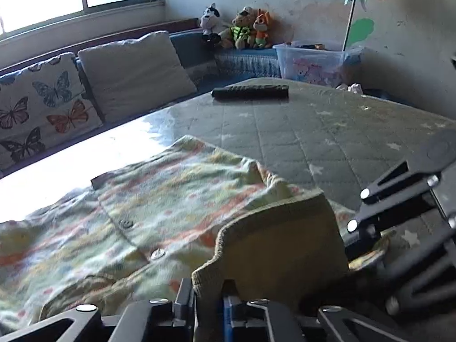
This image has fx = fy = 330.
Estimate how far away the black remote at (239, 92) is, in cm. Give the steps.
Physical size ≈ 16.1 cm
Endpoints: (211, 93), (288, 91)
Size in pixels = √((288 - 211)² + (93 - 91)²) = 77 px
Depth = focal length × physical size / size in pixels = 330 × 16.1 / 77 = 69.0 cm
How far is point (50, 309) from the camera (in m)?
0.24
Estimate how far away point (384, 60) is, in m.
1.45
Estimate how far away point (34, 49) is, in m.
2.06
